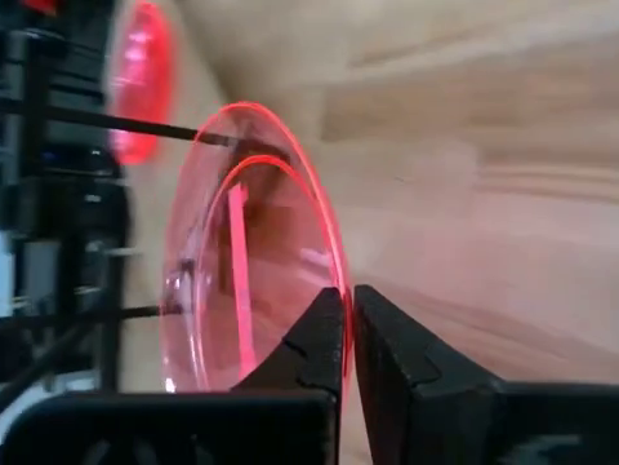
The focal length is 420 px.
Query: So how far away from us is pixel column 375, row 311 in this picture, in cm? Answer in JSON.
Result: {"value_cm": 8.7}
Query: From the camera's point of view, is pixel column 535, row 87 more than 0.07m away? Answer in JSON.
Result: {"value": true}
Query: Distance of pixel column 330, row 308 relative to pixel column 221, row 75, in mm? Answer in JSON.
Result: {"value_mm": 370}
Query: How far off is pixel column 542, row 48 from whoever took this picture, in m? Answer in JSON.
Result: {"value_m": 0.170}
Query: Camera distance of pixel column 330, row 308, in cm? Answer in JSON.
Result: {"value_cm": 8.9}
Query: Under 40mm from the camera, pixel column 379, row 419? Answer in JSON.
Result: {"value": false}
